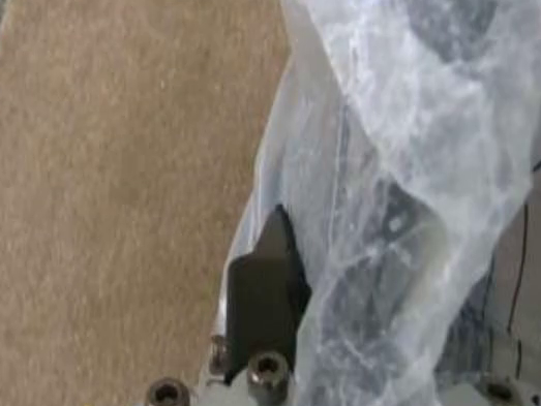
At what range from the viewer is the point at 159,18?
1.538 ft

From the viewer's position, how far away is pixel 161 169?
0.427 meters

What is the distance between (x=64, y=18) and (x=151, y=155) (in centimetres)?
14.1

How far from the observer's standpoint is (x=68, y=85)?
451 millimetres

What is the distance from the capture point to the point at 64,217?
0.421 m

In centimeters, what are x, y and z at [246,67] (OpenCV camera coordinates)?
(-2.2, -8.9, 45.5)

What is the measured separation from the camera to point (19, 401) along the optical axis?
15.38 inches

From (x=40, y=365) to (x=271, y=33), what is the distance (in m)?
0.291

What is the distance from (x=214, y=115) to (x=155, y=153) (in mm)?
57

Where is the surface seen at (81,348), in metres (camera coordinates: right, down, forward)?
(-0.154, 0.089, 0.397)

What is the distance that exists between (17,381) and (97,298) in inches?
3.26

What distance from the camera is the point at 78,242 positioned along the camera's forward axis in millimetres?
416

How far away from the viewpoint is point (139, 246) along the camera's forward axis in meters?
0.413

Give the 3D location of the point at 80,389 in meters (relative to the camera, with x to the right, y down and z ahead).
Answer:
(-0.153, 0.113, 0.391)

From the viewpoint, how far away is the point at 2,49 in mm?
465

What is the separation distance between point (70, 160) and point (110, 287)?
0.307ft

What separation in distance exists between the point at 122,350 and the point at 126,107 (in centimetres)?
15.9

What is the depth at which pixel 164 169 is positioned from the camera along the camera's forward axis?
42.7cm
